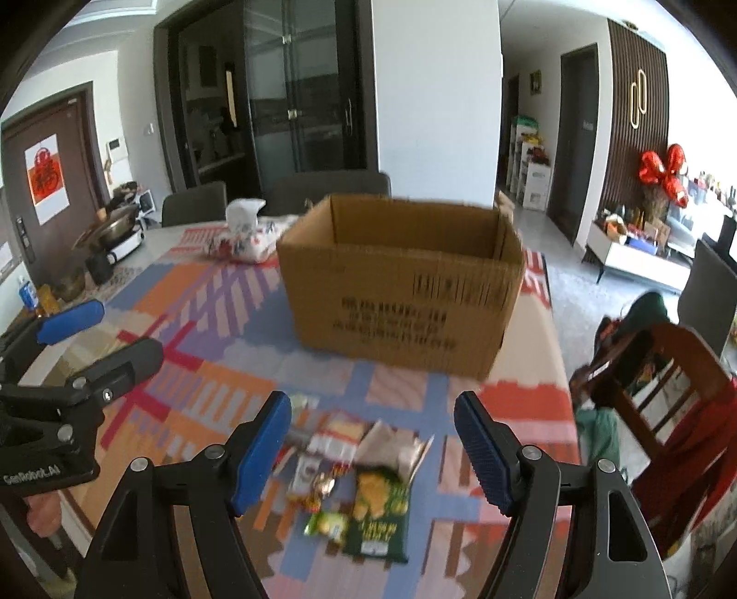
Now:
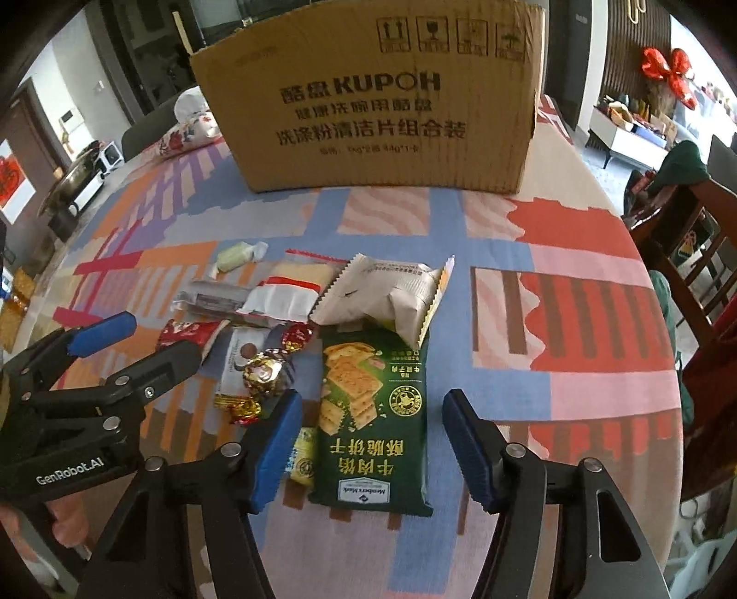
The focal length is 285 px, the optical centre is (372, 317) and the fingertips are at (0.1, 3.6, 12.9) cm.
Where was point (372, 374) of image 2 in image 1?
[383, 492]
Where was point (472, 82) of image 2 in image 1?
[465, 320]
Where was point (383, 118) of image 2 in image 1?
[405, 331]
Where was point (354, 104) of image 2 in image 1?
[389, 320]
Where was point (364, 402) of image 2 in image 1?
[378, 505]
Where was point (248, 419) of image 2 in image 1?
[313, 509]
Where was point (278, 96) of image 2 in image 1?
[339, 301]
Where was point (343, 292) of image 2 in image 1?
[369, 447]
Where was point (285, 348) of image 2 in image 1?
[334, 472]
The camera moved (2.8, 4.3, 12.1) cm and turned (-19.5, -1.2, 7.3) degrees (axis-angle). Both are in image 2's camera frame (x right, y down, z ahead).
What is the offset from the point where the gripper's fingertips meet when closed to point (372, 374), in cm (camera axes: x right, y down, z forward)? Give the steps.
In image 1: (383, 492)
Lens distortion: too large to triangulate
Estimated depth ≈ 12.4 cm
Right of the camera = (x − centre x) × depth ÷ focal length = (372 − 372) × 12.4 ÷ 285 = 0.0 cm
Down from the camera = (y − centre y) × depth ÷ focal length = (374 − 317) × 12.4 ÷ 285 = 2.5 cm
From the fingertips = (right, down, depth) − fingertips = (0.0, 2.5, 12.4) − (0.1, 3.6, 12.9) = (-0.1, -1.1, -0.5) cm
Between the fingers? maybe
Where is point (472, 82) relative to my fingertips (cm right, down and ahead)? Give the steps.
In image 1: (465, 320)
Lens distortion: too large to triangulate
Estimated depth ≈ 11.4 cm
Right of the camera ≈ 5.8 cm
Down from the camera ≈ -13.5 cm
From the fingertips = (right, down, depth) − fingertips = (5.8, -13.5, 11.4) − (0.1, 3.6, 12.9) = (5.7, -17.1, -1.5) cm
Between the fingers? no
